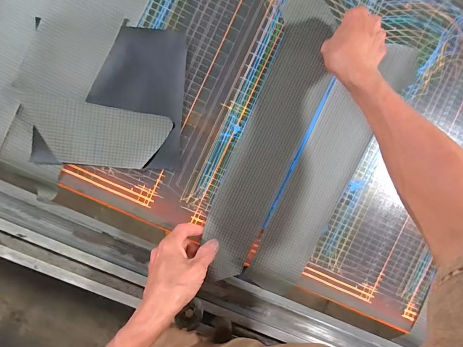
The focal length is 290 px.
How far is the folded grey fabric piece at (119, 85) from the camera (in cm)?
40.8
